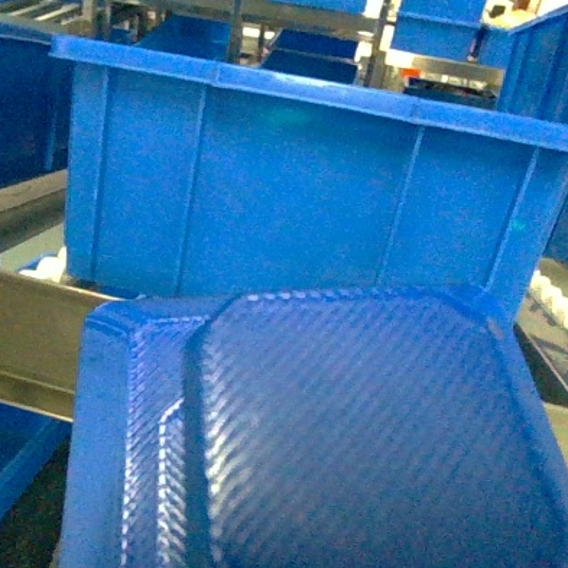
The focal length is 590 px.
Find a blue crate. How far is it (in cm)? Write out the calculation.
Location: (414, 191)
Endpoints: (71, 159), (545, 241)
Apparent span = sqrt((545 - 71)**2 + (241 - 159)**2) = 481 px
Real span ~ 31.6 cm
Distance from the camera = focal length * real span / apparent span = 590 * 31.6 / 481 = 38.8 cm
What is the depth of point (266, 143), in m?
0.377
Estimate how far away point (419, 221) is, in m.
0.374
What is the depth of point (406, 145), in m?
0.359
